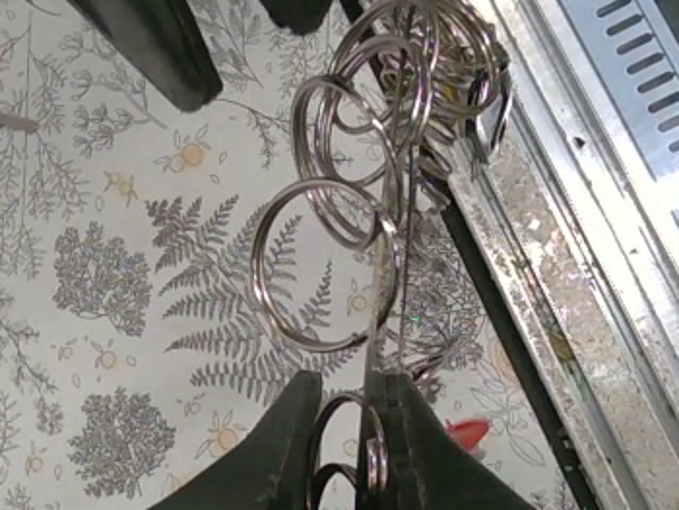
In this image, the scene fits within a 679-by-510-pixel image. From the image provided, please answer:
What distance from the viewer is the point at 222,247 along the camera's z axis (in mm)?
407

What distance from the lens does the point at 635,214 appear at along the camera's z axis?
360mm

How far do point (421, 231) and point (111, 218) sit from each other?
174 millimetres

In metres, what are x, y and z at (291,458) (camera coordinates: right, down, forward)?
(-0.006, 0.026, 0.097)

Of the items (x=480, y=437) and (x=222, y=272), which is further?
(x=222, y=272)

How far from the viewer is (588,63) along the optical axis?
37.6cm

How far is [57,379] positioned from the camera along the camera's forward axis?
16.53 inches

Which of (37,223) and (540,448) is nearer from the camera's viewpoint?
(540,448)

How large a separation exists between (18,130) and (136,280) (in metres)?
0.119

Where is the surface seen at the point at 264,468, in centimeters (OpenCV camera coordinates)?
(-0.9, 2.6, 9.2)

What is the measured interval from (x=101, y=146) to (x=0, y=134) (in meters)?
0.067

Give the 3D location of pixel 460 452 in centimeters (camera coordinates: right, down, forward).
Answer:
(1.6, 2.6, 9.9)

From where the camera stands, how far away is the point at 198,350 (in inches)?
15.85

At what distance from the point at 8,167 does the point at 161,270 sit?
0.384 ft

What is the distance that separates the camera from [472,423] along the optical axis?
14.35 inches

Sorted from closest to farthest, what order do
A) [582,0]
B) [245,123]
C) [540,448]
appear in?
1. [540,448]
2. [582,0]
3. [245,123]

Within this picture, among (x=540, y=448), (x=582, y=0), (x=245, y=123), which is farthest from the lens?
(x=245, y=123)

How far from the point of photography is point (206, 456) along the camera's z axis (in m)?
0.394

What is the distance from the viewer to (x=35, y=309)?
0.429 m

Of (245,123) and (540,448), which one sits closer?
(540,448)

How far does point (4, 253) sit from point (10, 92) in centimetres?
9.5

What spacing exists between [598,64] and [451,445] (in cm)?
31.7

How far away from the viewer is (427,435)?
0.346 feet
